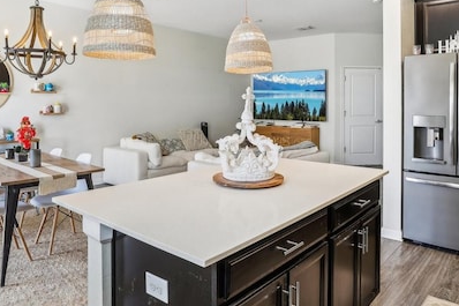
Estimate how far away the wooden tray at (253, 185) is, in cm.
200.0
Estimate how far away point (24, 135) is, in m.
3.60
